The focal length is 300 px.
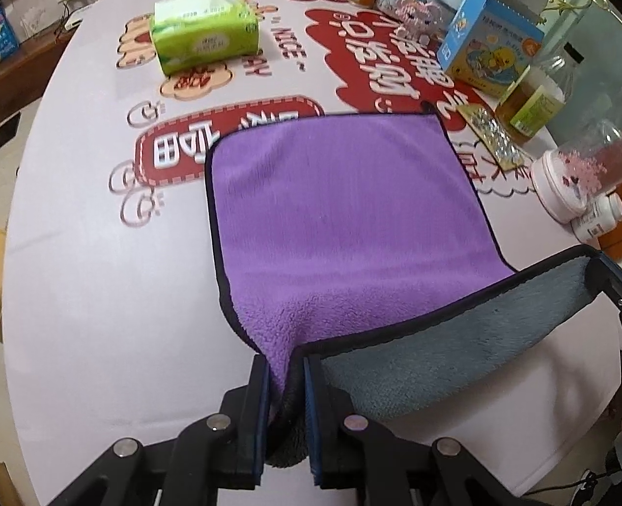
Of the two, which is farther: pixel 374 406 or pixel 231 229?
pixel 231 229

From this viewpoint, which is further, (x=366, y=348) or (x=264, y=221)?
(x=264, y=221)

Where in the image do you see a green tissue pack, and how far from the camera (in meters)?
(204, 34), 0.284 meters

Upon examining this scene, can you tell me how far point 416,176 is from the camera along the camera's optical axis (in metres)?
0.303

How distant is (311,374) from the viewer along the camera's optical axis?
9.9 centimetres

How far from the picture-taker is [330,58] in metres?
0.363

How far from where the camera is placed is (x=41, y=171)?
0.828 feet

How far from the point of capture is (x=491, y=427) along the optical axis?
23.3cm

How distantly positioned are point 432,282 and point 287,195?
0.498 feet

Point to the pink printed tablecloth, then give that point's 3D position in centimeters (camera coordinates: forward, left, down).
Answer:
(96, 275), at (22.7, 19.6, 1.6)

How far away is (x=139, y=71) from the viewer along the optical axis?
0.319 m

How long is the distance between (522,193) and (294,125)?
0.314 m

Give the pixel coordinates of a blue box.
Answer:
(489,44)

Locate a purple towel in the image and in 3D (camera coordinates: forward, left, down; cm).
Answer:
(347, 211), at (27.6, -3.3, -3.8)

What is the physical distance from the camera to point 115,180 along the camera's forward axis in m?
0.261

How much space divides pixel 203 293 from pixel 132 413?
0.123 metres

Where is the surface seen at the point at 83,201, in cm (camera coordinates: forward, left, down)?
(24.8, 23.3, -6.2)

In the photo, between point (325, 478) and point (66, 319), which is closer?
point (325, 478)

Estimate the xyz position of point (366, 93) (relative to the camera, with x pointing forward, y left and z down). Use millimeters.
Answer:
(345, -74, -205)

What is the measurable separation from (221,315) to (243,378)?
0.178ft

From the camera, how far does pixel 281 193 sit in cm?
27.2
